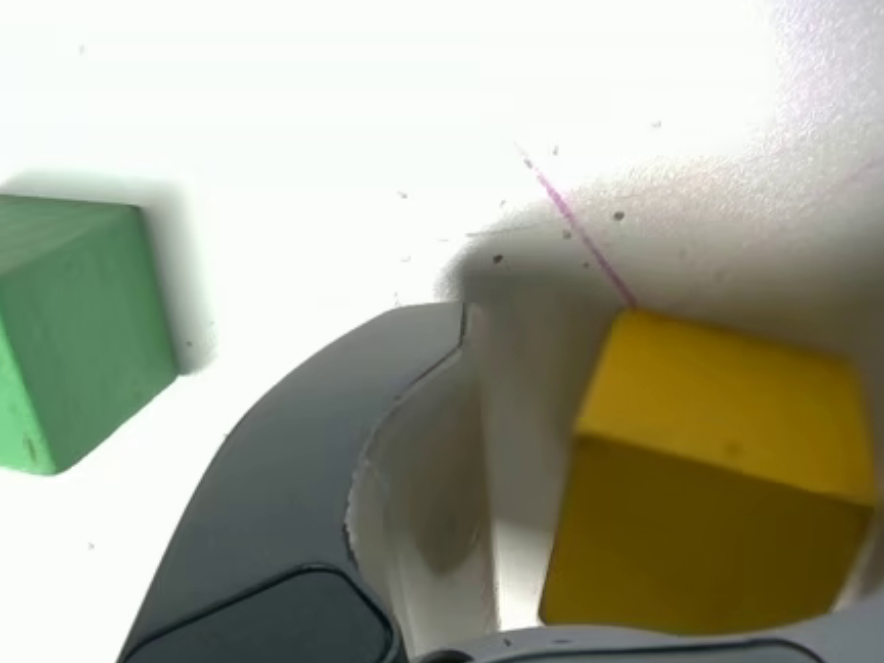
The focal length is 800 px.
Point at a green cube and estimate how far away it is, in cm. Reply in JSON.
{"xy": [5, 324], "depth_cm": 13.4}
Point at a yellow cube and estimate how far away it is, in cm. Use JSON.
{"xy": [719, 498], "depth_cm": 10.7}
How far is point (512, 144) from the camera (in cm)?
13.1
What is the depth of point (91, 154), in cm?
15.7
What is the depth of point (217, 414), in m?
0.182
